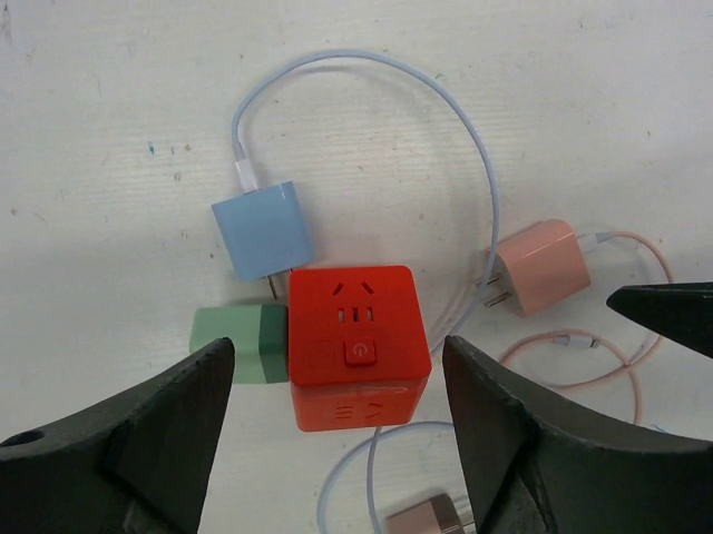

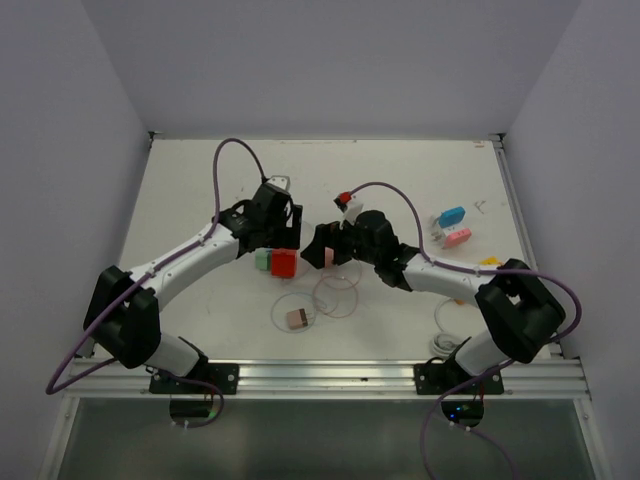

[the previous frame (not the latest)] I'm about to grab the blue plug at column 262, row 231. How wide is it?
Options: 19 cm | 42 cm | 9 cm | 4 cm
4 cm
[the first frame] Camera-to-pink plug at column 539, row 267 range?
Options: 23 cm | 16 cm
23 cm
